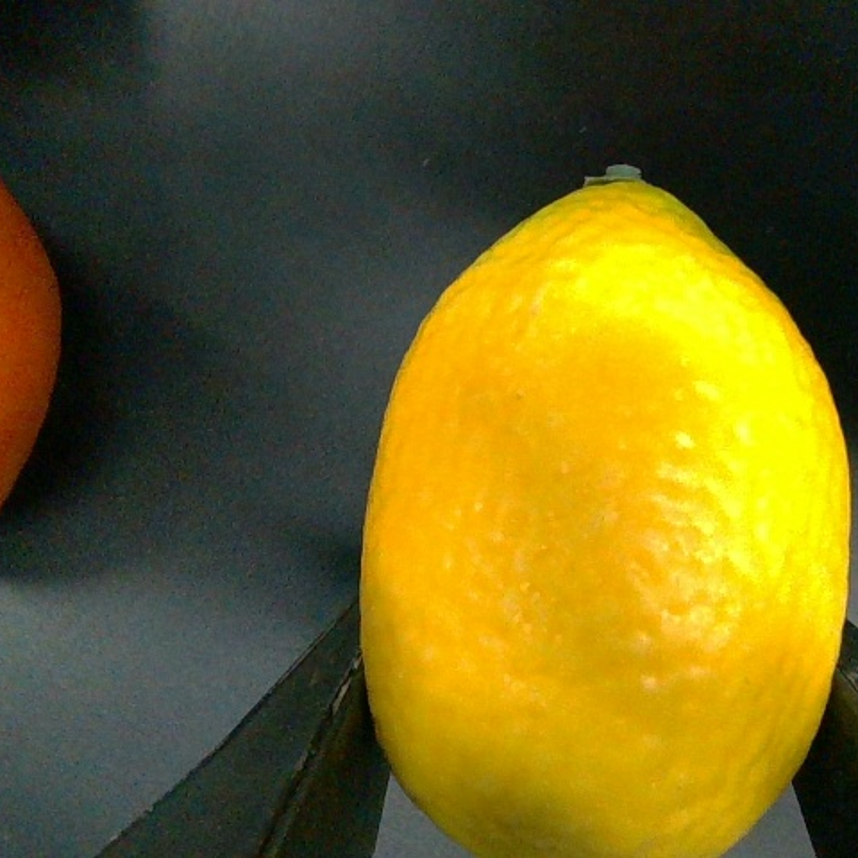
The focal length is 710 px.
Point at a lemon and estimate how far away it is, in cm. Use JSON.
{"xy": [608, 521], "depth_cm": 6.2}
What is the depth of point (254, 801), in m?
0.060
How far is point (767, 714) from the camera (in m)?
0.065
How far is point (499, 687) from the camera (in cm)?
6.3
